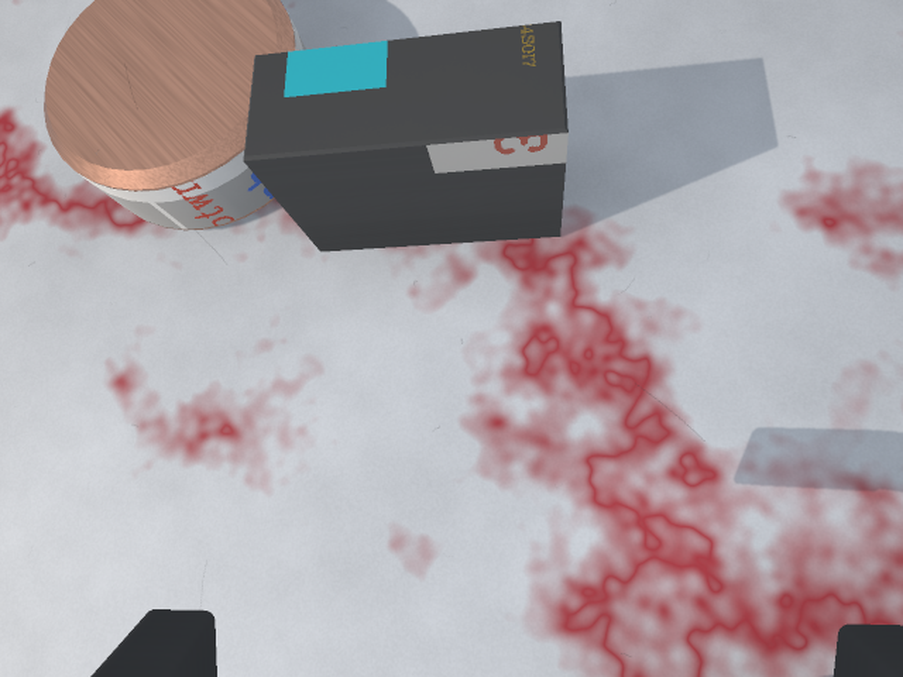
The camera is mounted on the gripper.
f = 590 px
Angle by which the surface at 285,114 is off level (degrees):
0
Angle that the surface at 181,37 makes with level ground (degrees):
0
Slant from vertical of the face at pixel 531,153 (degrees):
0
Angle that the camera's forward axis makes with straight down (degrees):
18
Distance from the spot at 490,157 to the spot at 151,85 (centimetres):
11.3
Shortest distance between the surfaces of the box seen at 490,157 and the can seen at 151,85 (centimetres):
0.5
